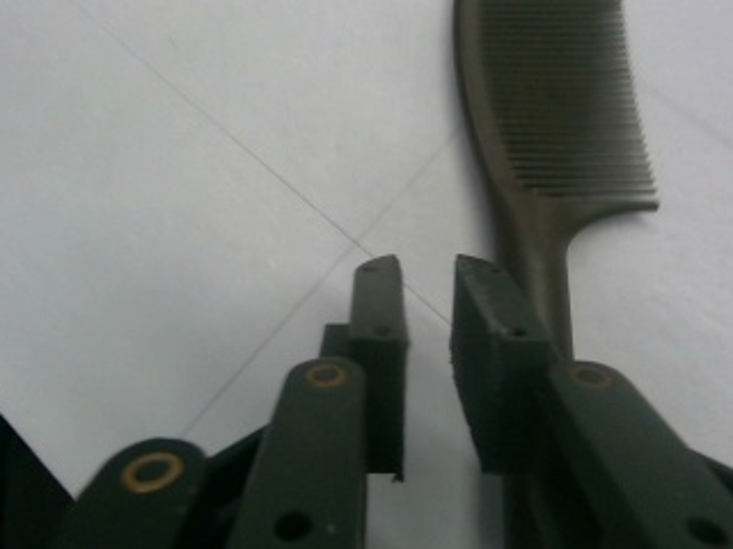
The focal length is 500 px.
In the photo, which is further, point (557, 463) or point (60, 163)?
point (60, 163)

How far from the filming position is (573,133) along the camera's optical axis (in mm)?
141

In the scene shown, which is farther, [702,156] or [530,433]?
[702,156]

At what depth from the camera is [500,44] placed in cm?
14.8

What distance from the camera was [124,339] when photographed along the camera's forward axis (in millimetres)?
151

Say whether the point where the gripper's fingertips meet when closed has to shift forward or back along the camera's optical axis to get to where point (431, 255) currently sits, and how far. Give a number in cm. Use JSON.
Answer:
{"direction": "forward", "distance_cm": 3.2}

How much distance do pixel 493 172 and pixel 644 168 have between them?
4.4 centimetres

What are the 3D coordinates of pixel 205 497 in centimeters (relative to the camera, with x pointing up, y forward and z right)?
(-2.6, 5.8, -1.9)

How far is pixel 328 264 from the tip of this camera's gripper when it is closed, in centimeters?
4.4

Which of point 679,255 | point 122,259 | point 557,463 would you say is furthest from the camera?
point 122,259

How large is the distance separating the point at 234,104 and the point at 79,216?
61 millimetres

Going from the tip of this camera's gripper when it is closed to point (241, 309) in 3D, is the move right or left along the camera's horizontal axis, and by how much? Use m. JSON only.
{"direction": "left", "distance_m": 0.049}

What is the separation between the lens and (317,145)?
0.155m

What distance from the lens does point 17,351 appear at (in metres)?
0.155

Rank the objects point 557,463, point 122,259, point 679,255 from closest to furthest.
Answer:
point 557,463 < point 679,255 < point 122,259

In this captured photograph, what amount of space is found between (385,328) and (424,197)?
75mm

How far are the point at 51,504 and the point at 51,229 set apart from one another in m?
0.084

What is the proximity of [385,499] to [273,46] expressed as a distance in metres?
0.143

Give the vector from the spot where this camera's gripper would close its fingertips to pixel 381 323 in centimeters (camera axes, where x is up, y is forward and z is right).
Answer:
(0.0, -2.9, -1.0)

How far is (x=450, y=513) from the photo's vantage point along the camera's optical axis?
13.1cm

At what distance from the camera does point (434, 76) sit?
6.07 inches

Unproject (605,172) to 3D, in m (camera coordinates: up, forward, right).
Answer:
(0.029, 0.138, 0.068)

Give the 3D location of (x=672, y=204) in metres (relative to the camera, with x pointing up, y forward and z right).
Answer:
(0.020, 0.138, 0.087)

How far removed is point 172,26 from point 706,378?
0.196 meters

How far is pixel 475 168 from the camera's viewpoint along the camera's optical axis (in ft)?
0.482

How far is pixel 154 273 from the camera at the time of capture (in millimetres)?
154

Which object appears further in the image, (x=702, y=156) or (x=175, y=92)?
(x=175, y=92)
